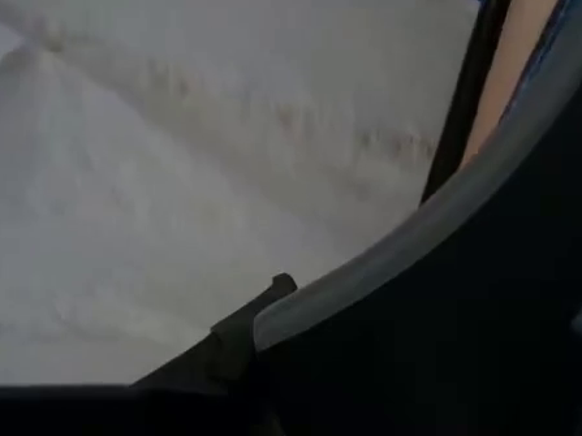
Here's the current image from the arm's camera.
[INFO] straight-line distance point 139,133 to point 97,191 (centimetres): 6.1
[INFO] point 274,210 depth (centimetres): 43.1
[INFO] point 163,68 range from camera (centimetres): 37.5
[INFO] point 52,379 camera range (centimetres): 36.3
